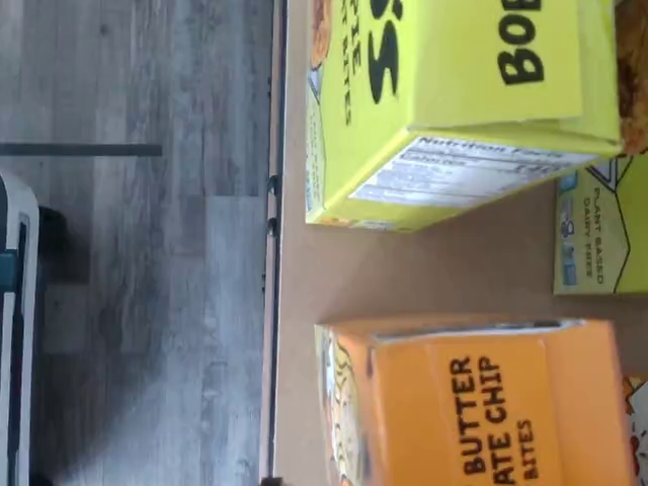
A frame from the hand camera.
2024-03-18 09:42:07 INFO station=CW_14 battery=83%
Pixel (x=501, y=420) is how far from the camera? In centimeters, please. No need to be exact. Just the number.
12
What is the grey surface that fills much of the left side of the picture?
Wood-look plank floor
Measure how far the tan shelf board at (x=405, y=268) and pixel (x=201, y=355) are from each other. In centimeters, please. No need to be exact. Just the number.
75
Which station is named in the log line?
CW_14
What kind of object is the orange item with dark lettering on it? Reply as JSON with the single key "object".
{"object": "snack box"}
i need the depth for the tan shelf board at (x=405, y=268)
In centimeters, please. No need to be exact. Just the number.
27
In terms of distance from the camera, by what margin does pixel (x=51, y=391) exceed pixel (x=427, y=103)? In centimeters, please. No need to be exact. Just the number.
81
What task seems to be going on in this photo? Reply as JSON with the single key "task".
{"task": "handling or arranging boxes of snacks on a shelf"}
